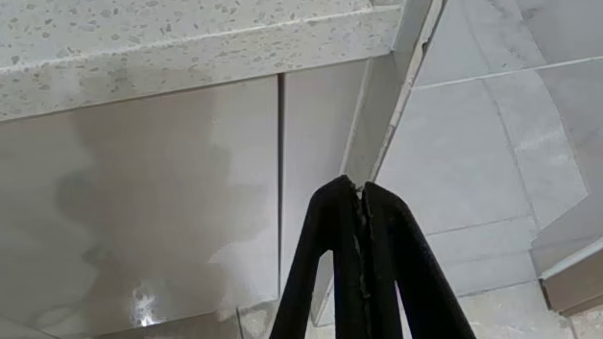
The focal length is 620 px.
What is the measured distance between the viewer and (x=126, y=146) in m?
0.37

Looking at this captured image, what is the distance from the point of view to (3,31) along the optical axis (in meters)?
0.28

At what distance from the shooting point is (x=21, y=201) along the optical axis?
41.7 centimetres

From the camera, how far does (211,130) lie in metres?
0.38

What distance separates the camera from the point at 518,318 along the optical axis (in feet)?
3.61

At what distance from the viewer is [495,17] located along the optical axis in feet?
1.01

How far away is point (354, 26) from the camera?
0.964 feet
